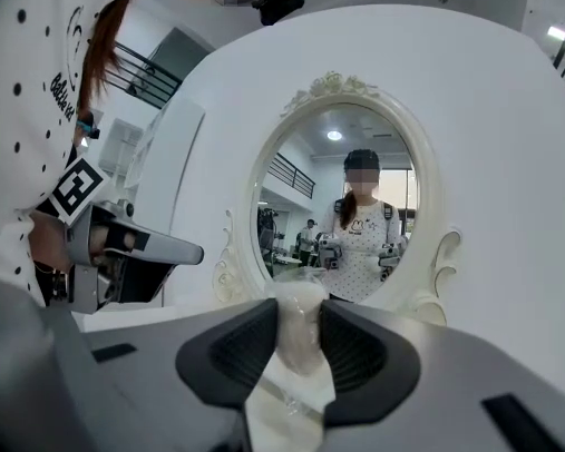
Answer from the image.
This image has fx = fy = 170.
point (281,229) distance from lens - 0.47 m
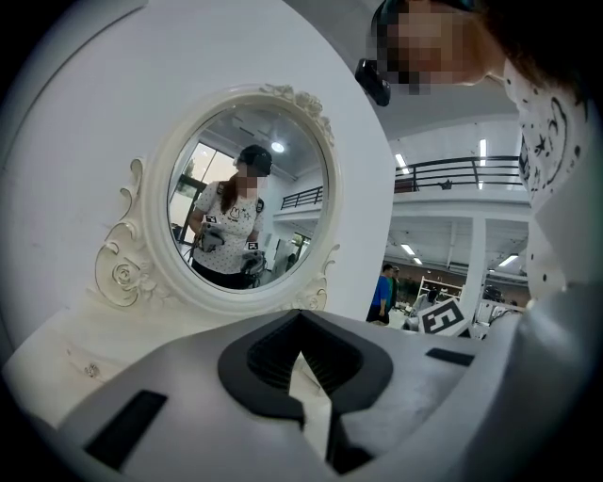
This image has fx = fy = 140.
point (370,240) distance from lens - 0.74 m
